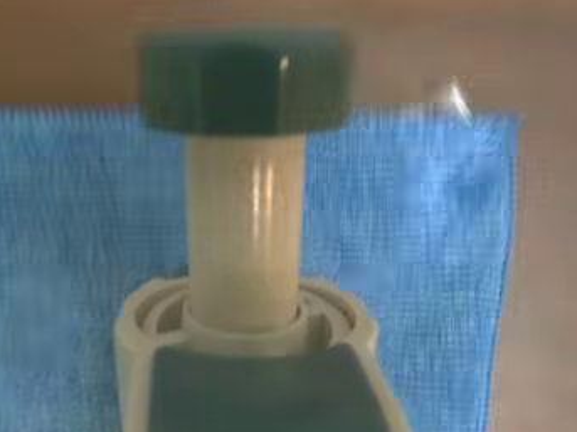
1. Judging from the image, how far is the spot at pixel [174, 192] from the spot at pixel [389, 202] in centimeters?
7.0 cm
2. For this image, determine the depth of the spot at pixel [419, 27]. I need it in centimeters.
18.9 cm
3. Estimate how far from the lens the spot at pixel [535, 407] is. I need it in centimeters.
19.1 cm
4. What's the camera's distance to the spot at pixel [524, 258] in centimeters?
19.1 cm
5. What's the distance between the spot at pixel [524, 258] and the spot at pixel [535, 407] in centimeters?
5.1 cm
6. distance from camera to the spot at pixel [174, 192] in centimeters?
17.9 cm
